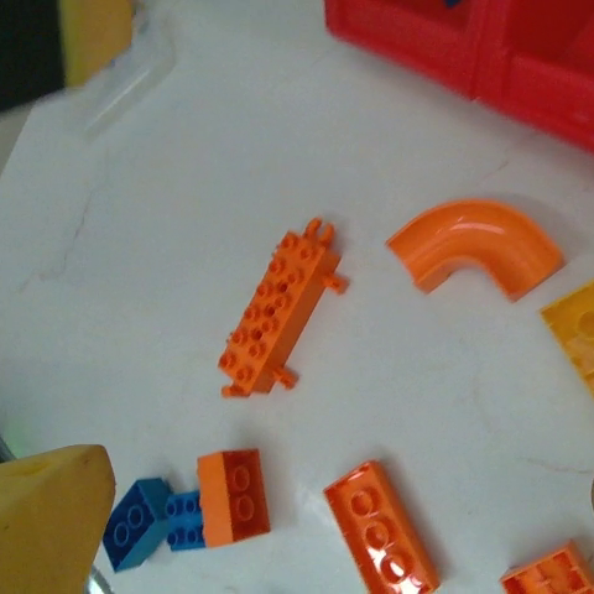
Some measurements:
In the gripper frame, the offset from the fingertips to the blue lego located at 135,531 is 0.133 m to the left, 0.191 m down and 0.130 m forward.
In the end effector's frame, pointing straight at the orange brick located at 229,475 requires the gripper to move down.
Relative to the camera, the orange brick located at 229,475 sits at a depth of 0.267 m.
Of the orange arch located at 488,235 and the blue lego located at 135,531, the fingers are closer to the orange arch.
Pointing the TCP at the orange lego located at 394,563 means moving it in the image down.
